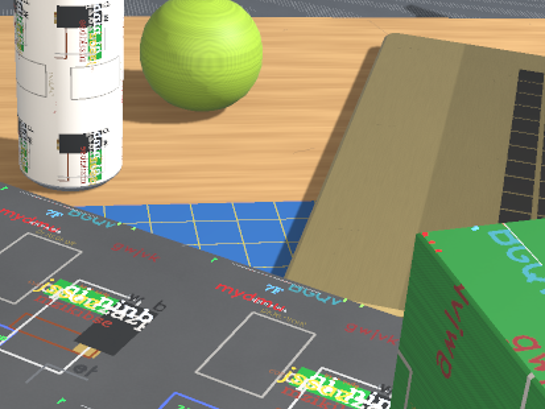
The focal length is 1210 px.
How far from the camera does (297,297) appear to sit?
44.8 cm

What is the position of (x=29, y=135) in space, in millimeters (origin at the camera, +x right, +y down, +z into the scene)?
(-122, -35, 610)

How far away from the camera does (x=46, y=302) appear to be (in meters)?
0.434

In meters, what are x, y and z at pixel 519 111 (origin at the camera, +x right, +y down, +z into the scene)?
(0.148, -0.056, 0.717)

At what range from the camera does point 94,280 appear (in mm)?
448

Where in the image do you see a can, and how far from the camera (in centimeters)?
[69,46], 57.9 centimeters

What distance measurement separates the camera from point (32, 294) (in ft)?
1.435

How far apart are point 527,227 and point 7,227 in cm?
24.4

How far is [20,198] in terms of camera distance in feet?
1.626

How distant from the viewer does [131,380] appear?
15.71 inches

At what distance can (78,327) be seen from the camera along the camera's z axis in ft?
1.385

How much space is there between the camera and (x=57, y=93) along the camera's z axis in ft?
1.938
